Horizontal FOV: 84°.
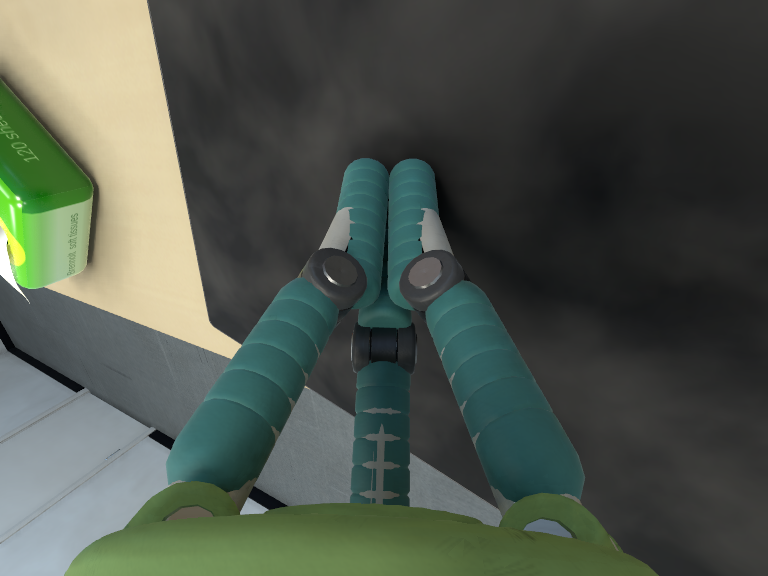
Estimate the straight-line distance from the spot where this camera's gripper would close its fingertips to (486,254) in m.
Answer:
0.03

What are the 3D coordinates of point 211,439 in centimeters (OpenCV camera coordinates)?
(-2.5, 2.2, 6.2)

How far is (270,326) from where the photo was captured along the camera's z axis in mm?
78

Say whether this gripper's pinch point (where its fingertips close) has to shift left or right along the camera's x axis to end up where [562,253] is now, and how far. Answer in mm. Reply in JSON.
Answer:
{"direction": "right", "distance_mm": 49}

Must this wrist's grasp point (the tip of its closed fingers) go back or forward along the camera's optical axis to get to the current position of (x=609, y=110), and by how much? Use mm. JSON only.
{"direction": "back", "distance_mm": 29}

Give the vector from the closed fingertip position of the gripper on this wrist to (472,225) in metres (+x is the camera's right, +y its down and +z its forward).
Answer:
(0.026, 0.005, 0.005)

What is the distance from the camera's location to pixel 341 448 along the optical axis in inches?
65.10

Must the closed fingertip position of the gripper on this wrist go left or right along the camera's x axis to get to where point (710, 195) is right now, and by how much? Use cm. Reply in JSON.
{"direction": "right", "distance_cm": 7.2}

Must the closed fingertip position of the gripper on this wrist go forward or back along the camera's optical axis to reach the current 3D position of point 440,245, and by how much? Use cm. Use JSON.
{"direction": "back", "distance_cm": 2.8}

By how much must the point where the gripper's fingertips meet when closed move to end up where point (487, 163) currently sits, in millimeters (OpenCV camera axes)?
(28, -11, -8)

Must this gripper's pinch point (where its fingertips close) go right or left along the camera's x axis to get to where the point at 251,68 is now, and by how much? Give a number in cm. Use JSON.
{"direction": "left", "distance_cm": 4.7}

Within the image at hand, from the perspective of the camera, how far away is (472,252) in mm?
137

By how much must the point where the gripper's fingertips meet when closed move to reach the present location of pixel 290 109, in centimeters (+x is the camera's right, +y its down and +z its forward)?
(-3.4, -3.8, 2.1)

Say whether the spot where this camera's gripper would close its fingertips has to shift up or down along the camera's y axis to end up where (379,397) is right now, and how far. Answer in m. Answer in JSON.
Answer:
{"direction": "down", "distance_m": 0.050}

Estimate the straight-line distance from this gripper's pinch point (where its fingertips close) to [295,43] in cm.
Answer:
6.1

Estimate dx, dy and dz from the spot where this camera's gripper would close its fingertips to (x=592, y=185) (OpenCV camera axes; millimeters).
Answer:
(51, -2, -20)

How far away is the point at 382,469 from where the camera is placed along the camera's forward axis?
9.6 centimetres

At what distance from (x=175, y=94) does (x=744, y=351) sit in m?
0.21

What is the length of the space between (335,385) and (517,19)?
175 millimetres

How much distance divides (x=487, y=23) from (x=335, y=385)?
0.564 ft
